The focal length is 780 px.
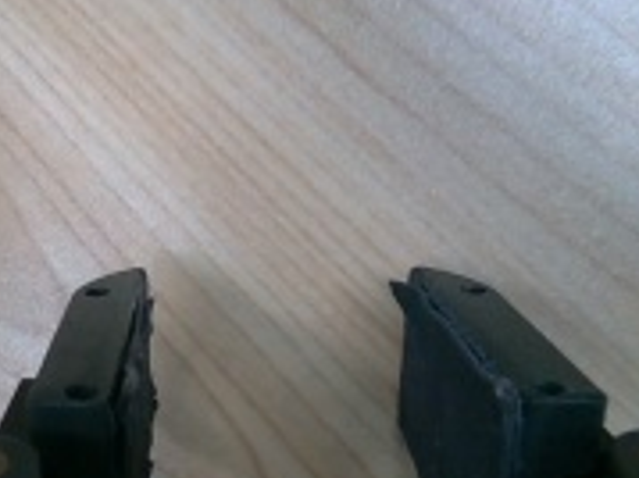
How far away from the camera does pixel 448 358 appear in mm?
81

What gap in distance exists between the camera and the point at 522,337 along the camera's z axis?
3.10 inches

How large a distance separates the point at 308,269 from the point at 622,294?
4.4 cm

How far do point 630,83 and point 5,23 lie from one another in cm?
8.8

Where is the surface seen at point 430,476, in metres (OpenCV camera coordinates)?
(0.012, 0.026, 0.087)

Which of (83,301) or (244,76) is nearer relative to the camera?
(83,301)

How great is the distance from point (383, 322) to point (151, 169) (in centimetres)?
4.0

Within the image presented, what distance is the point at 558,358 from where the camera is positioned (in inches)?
2.96

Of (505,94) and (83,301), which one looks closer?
(83,301)

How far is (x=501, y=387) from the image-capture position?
71 millimetres

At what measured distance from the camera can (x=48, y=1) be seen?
0.109 m

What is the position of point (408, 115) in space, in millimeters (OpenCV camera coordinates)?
(12, -17, 112)

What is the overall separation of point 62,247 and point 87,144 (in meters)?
0.016

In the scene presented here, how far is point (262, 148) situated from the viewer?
0.111 metres

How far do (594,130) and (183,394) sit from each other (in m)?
0.069

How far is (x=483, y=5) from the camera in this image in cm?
11.3

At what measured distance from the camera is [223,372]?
11.2 cm

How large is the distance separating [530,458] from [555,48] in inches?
2.51

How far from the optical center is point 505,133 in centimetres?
11.3

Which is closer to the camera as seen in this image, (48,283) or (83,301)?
(83,301)

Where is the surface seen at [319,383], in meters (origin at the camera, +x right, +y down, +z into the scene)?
(0.000, 0.021, 0.113)
